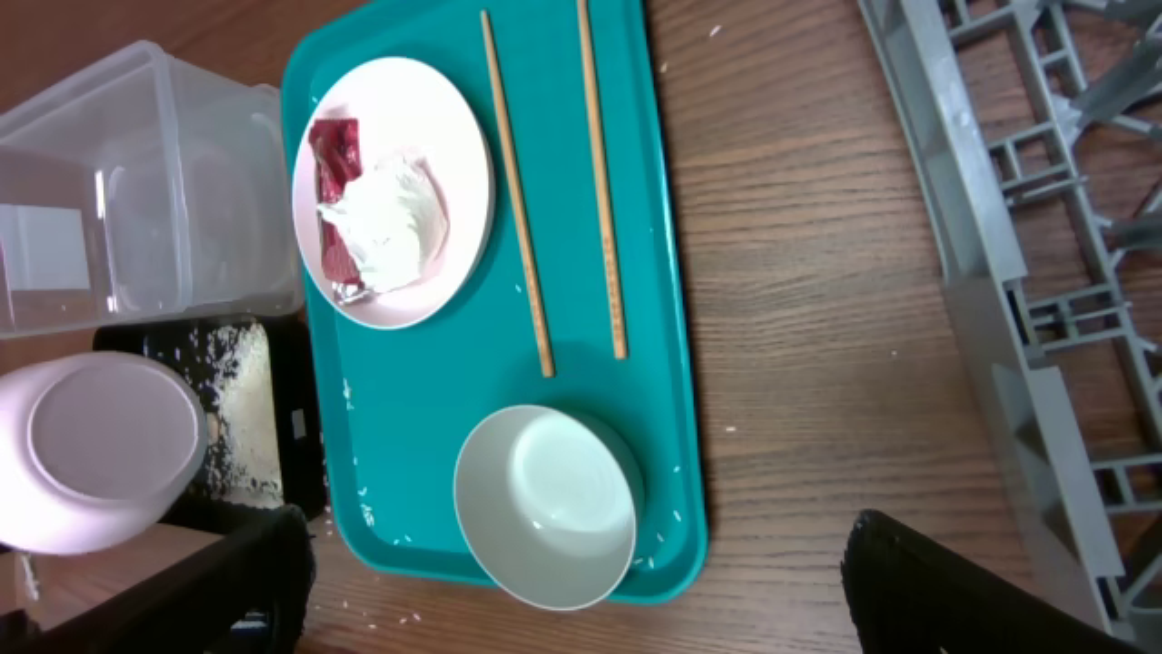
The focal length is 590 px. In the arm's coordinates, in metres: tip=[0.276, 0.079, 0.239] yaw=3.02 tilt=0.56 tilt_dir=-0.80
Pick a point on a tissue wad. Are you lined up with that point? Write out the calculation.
Tissue wad: pixel (393, 217)
Going straight down, the gripper lands at: (781, 353)
Gap right in the picture ≈ -0.241 m
Gap up in the picture ≈ 0.077 m
Picture right, in the arm's axes = (cos(yaw), sin(yaw)) = (cos(3.02), sin(3.02)) = (-0.993, 0.121)
Picture up, in the arm's axes = (-sin(yaw), cos(yaw)) = (-0.121, -0.993)
Move = gap right * picture right + gap up * picture up = -0.241 * (-0.993, 0.121) + 0.077 * (-0.121, -0.993) = (0.230, -0.106) m
New position = tip + move = (0.276, 0.079) + (0.230, -0.106) = (0.506, -0.027) m
Length of the move = sqrt(0.230^2 + (-0.106)^2) = 0.253 m
Lined up (within 0.02 m)? 0.253 >= 0.02, so no
